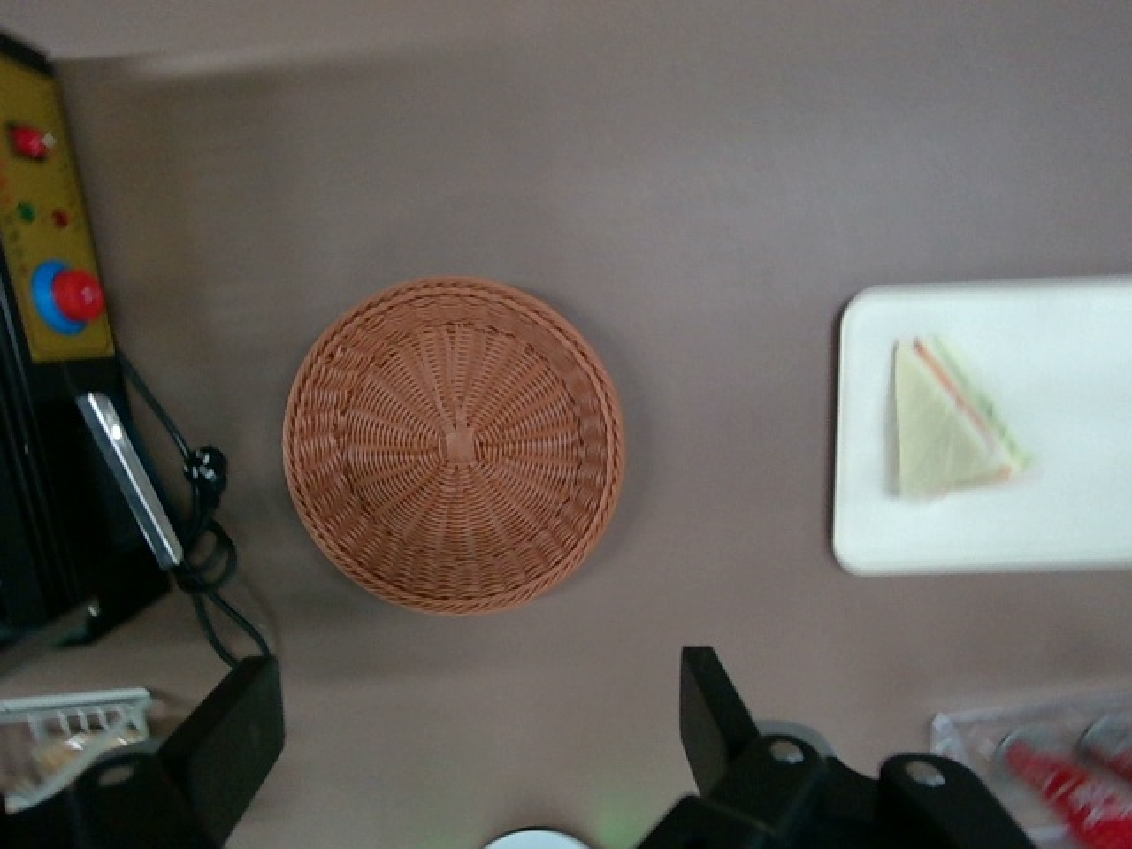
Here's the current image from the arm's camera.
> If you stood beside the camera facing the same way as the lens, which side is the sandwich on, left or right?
Right
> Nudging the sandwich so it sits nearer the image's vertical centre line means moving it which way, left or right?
Left
